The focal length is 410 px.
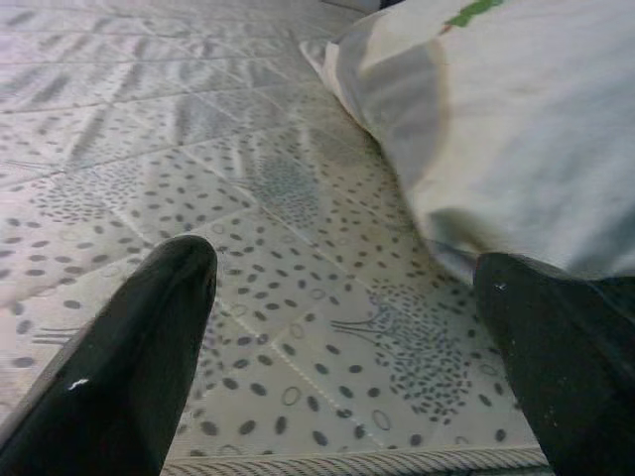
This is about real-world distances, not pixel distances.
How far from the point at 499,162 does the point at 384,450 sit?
15.5 centimetres

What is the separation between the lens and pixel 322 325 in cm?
25.3

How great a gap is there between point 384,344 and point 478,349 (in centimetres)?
7.0

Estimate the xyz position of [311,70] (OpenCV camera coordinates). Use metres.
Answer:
(-0.020, -0.280, 0.670)

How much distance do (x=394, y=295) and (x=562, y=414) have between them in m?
0.23

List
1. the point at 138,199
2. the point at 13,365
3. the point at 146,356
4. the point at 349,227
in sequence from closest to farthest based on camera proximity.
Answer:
the point at 146,356
the point at 13,365
the point at 138,199
the point at 349,227

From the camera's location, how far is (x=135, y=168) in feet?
1.06

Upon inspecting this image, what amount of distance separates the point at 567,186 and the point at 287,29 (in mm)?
807

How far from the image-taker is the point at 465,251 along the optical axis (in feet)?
0.69

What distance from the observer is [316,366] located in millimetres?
227

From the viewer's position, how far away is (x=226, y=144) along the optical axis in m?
0.40

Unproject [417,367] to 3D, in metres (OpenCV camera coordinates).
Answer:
(0.058, 0.079, 0.249)

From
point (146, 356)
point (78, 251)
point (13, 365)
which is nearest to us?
point (146, 356)

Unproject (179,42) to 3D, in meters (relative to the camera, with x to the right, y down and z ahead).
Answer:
(-0.216, -0.296, 0.602)

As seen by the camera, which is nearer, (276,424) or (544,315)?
(544,315)

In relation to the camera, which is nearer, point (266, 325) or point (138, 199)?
point (266, 325)

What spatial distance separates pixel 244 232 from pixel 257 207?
0.04 meters

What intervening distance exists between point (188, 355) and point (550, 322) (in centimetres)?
7.0

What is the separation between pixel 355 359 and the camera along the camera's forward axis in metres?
0.24

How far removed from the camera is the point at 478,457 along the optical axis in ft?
0.70

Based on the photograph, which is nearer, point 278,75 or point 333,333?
point 333,333

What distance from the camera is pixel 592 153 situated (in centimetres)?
18.4

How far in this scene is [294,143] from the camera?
444 millimetres
